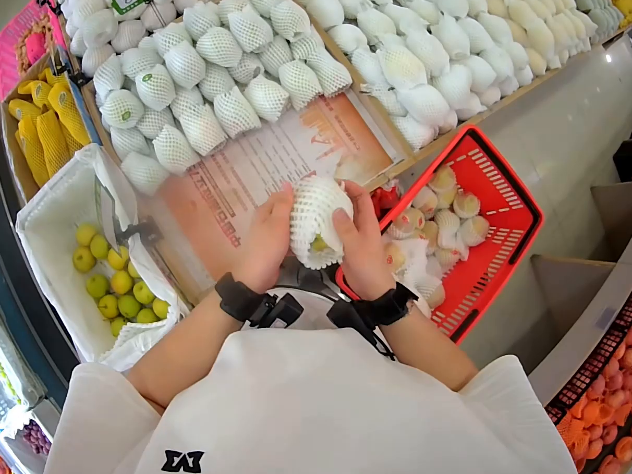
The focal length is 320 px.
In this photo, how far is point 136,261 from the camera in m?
0.548

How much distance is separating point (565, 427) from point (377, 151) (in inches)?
41.48

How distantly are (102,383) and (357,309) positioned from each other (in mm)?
295

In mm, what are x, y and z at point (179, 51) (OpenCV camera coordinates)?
(-280, -383, 538)

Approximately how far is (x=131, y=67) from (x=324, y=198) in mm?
557

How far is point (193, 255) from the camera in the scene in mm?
652

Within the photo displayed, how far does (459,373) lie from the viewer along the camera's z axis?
346 millimetres

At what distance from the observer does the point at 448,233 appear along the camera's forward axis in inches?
32.05

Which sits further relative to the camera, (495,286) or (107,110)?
(495,286)

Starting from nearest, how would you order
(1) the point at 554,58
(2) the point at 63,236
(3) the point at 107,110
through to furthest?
(3) the point at 107,110, (2) the point at 63,236, (1) the point at 554,58

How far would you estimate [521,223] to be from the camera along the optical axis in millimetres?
731

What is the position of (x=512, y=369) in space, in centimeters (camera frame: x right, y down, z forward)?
(22.1, 14.9, 28.9)

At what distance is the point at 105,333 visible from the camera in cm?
64.3

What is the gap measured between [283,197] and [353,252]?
0.317 feet

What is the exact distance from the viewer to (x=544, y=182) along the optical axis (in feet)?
5.349

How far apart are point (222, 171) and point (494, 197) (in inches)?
27.05

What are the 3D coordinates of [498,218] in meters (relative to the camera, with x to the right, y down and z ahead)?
(0.505, -0.051, 0.783)

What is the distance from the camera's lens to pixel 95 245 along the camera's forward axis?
69.0cm

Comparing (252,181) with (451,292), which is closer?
(252,181)

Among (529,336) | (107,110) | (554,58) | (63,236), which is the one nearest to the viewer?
(107,110)

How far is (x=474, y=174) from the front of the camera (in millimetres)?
755

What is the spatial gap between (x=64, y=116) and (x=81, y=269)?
401 mm

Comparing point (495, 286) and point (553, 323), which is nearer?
point (495, 286)
